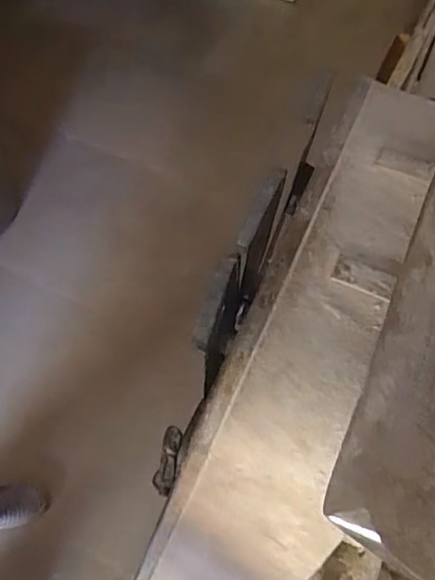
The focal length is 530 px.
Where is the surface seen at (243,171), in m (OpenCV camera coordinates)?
(0.092, -0.443, 2.027)

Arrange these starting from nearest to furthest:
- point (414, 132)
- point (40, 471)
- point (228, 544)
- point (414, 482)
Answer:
point (414, 482) < point (228, 544) < point (414, 132) < point (40, 471)

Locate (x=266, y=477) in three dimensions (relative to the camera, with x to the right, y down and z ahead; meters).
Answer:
(0.027, 0.104, 0.290)

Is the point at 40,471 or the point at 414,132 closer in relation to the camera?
the point at 414,132

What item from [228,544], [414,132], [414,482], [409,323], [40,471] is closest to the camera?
[414,482]

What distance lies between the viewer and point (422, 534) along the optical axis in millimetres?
251

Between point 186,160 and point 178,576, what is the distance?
1.79 metres

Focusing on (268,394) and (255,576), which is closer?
(268,394)

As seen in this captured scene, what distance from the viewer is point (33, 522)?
1.26m

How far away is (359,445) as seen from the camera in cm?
25.0

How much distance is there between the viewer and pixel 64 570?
1.19 meters

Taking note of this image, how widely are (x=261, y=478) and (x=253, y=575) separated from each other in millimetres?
91

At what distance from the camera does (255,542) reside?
12.51 inches

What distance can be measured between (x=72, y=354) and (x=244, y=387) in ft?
4.37

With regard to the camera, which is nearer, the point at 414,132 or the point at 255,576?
the point at 255,576

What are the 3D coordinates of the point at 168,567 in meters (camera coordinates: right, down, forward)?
(-0.036, 0.198, 0.367)

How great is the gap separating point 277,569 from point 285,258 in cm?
19.1

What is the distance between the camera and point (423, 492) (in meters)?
0.26

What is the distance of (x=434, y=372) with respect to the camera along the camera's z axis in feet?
0.95

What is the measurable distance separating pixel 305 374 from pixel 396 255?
9.8cm

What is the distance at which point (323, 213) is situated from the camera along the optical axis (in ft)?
1.12

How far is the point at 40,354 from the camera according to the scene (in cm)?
151.7

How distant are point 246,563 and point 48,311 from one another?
1.36m
